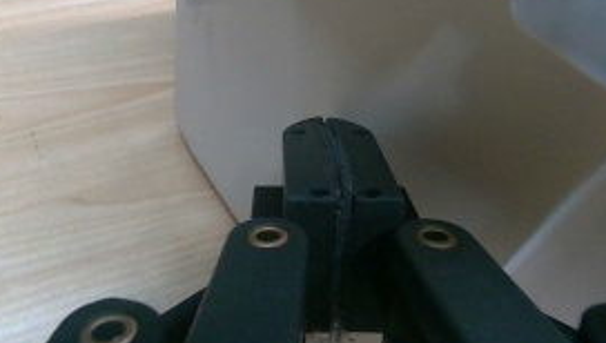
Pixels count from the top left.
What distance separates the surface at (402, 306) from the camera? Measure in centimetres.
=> Its depth is about 8 cm.
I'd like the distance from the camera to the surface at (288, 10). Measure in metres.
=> Somewhere near 0.10 m.
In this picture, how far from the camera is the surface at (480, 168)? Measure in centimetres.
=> The camera is 8 cm from the surface at (480, 168).
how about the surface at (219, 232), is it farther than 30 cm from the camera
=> No.
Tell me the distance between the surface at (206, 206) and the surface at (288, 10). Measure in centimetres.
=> They're about 9 cm apart.
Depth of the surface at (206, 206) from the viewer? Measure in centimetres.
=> I'd estimate 18 cm.
